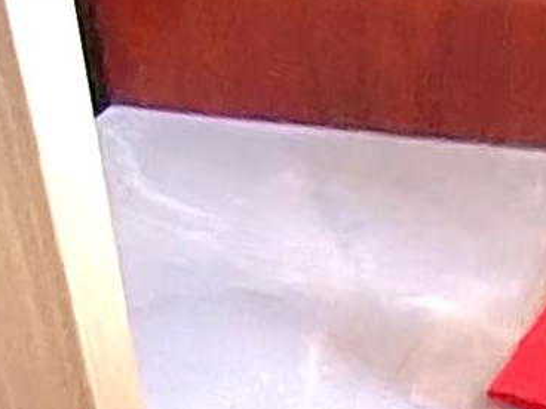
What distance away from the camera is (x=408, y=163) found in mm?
1376

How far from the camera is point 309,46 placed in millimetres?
1518

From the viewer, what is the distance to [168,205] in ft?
4.44

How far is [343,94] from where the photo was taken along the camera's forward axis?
1579 mm

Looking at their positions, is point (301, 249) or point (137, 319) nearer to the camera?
point (137, 319)

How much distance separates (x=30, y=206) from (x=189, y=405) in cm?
62.5

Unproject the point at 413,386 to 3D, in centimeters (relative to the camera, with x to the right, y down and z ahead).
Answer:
(14.1, 18.2, 108.5)

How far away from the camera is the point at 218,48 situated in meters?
1.52

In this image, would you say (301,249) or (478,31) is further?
(478,31)

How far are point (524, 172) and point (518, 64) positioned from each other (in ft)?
0.76

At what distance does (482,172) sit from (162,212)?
39.2cm

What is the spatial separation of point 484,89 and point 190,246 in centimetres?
54.7

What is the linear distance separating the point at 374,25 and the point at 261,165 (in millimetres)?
235

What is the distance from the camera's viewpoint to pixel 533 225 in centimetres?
127.7

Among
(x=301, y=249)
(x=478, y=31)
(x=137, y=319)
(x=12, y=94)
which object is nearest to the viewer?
(x=12, y=94)

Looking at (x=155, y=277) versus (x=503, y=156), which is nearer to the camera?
(x=155, y=277)

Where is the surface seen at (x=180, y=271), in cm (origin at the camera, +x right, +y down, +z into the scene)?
(-10.4, 7.6, 121.5)

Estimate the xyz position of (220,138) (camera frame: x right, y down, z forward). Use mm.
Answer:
(-73, -90, 1517)

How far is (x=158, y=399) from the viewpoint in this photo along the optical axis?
1033 mm

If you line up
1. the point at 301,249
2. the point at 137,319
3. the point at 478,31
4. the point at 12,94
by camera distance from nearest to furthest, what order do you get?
the point at 12,94
the point at 137,319
the point at 301,249
the point at 478,31

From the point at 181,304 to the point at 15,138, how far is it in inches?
29.94

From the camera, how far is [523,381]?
0.99 meters

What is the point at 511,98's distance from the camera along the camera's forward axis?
158.7cm
